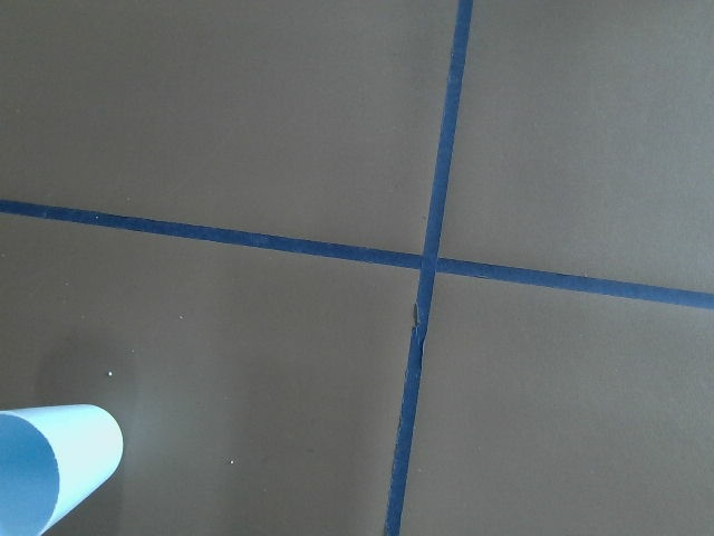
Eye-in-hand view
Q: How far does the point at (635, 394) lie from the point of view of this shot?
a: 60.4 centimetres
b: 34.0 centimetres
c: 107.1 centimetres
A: b
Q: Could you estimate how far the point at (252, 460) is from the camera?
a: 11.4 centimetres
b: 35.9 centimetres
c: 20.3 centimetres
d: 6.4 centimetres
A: b
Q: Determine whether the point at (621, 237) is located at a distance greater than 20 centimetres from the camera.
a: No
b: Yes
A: b
